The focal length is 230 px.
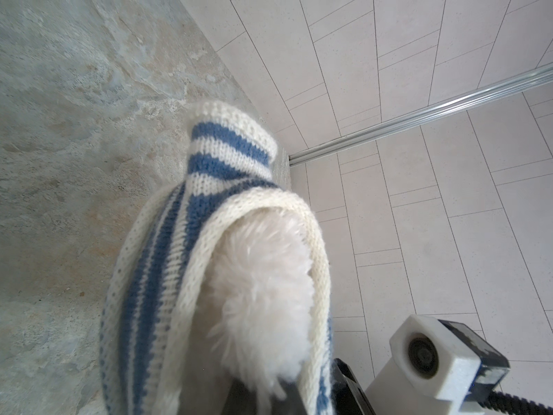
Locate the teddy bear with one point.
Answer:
[258, 287]

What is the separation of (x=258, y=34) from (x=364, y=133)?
1.570ft

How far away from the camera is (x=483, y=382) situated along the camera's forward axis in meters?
0.126

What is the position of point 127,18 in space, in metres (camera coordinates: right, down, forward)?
(-0.201, -0.235, 0.312)

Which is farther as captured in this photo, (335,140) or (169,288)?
(335,140)

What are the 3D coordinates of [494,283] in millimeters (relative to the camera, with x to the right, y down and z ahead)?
(544, 180, 605)

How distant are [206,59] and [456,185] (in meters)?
0.735

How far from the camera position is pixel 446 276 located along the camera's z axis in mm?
648

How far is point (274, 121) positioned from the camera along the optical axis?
773 millimetres

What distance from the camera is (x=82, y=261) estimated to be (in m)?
0.200

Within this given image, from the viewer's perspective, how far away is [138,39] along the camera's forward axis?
32.4cm

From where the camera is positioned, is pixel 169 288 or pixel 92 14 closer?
pixel 169 288

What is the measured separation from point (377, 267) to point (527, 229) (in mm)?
357

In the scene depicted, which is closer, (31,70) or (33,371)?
(33,371)

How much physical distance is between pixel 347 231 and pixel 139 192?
2.164ft

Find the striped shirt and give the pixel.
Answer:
[155,287]

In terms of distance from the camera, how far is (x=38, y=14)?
0.704 feet

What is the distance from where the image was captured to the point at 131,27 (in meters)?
0.315

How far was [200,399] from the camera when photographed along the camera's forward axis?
0.222 ft
